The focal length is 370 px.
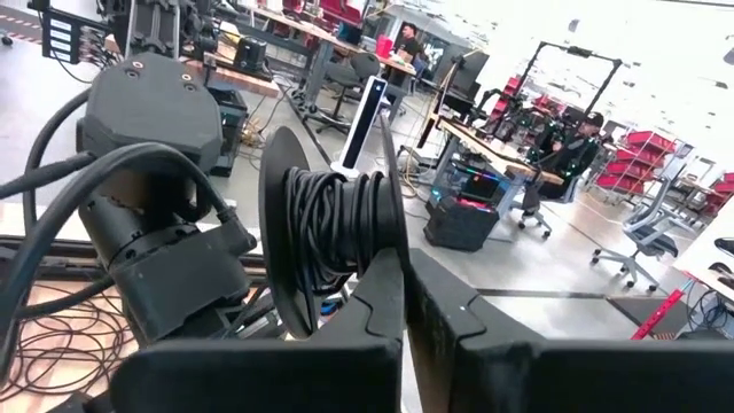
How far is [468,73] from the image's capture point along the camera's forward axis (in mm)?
3827

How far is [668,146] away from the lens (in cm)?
457.5

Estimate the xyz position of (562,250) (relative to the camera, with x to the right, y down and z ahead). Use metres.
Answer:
(2.100, 0.502, 3.912)

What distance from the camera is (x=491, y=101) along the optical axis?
3833mm

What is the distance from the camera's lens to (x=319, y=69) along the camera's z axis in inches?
168.46

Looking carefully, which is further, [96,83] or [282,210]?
[96,83]

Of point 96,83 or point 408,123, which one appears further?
point 408,123

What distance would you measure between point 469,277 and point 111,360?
2.572 m

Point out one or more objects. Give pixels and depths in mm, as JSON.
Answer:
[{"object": "black spool", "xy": [333, 230], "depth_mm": 117}]

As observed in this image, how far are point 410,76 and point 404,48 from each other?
0.485m

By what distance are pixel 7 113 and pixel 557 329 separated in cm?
392.1

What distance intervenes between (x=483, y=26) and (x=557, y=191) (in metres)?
2.586

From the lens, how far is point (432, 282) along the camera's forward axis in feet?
0.259

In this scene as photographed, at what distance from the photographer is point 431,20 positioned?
16.068 ft

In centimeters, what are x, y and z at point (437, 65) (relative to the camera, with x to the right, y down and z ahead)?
(95.9, -183.4, 490.8)

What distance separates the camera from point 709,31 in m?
4.120

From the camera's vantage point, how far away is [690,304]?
269.7 cm

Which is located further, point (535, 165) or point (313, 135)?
point (313, 135)
